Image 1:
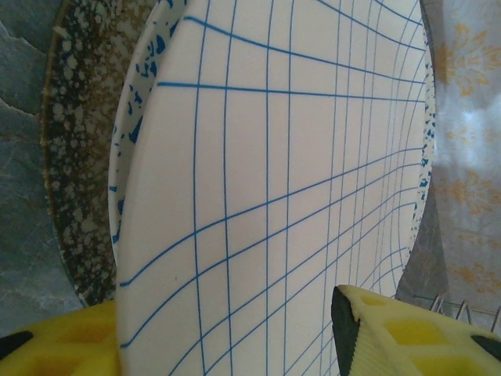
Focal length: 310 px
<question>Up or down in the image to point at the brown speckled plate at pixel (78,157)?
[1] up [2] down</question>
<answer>[1] up</answer>
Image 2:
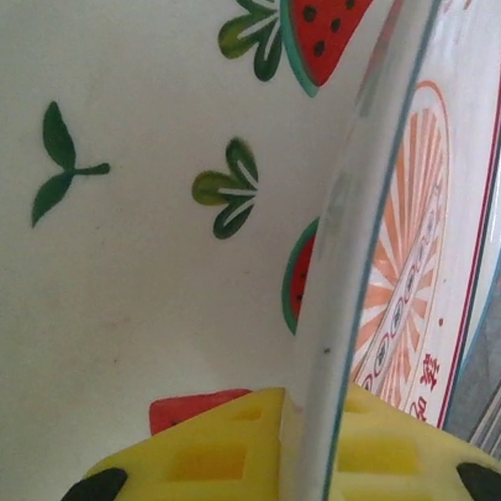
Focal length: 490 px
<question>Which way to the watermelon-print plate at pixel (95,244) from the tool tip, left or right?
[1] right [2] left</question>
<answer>[2] left</answer>
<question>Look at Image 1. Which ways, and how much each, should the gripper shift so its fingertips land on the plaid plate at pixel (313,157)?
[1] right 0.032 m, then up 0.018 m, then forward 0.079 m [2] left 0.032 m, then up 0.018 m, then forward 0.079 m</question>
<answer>[1] right 0.032 m, then up 0.018 m, then forward 0.079 m</answer>
